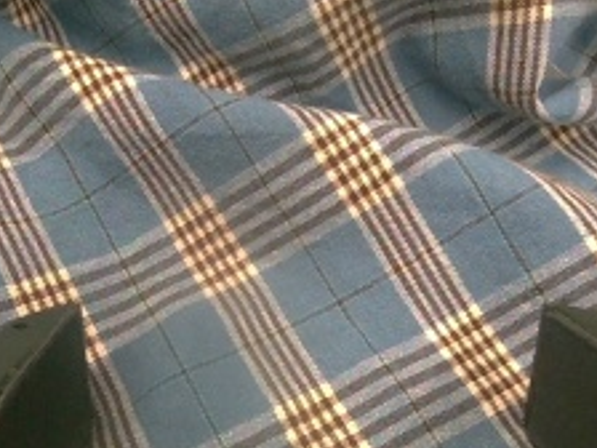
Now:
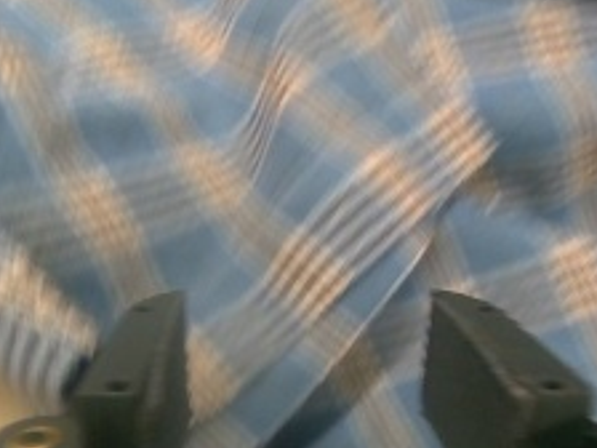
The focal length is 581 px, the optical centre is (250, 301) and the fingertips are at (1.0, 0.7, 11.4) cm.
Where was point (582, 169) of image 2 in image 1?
[340, 26]
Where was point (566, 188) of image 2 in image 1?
[324, 53]
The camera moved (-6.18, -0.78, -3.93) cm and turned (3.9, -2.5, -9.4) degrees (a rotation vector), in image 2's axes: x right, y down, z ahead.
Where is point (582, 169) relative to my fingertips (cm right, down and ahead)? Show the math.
Match in image 1: (340, 26)
Lens distortion: small
With the camera's turn undone = (340, 26) rotated by (-3.9, 2.5, 9.4) degrees = (403, 90)
Shift in x = 403 - 582 = -179 px
Pixels from centre = 403 - 250 = 153 px
Depth = (focal length * move right - pixels from centre * move ahead) / shift = (581 * (-6.18) - 153 * (-3.93)) / (-179) = (-3590.58 - (-601.29)) / (-179) = -2989.29 / (-179) = 16.7 cm
Right of the camera = (x - centre x) * depth / focal length = (582 - 250) * 16.7 / 581 = 9.5 cm
Down from the camera = (y - centre y) * depth / focal length = (169 - 301) * 16.7 / 581 = -3.8 cm
From the fingertips = (right, down, depth) - fingertips = (9.5, -3.8, 16.7) - (1.0, 0.7, 11.4) = (8.5, -4.5, 5.3) cm
If I closed now, would that point be between the fingertips? no
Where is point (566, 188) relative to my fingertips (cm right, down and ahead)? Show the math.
Match in image 1: (324, 53)
Lens distortion: small
With the camera's turn undone = (324, 53) rotated by (-3.9, 2.5, 9.4) degrees = (383, 114)
Shift in x = 383 - 566 = -183 px
Pixels from centre = 383 - 250 = 133 px
Depth = (focal length * move right - pixels from centre * move ahead) / shift = (581 * (-6.18) - 133 * (-3.93)) / (-183) = (-3590.58 - (-522.69)) / (-183) = -3067.89 / (-183) = 16.8 cm
Right of the camera = (x - centre x) * depth / focal length = (566 - 250) * 16.8 / 581 = 9.1 cm
Down from the camera = (y - centre y) * depth / focal length = (188 - 301) * 16.8 / 581 = -3.3 cm
From the fingertips = (right, down, depth) - fingertips = (9.1, -3.3, 16.8) - (1.0, 0.7, 11.4) = (8.1, -4.0, 5.4) cm
If I closed now, would that point be between the fingertips? no
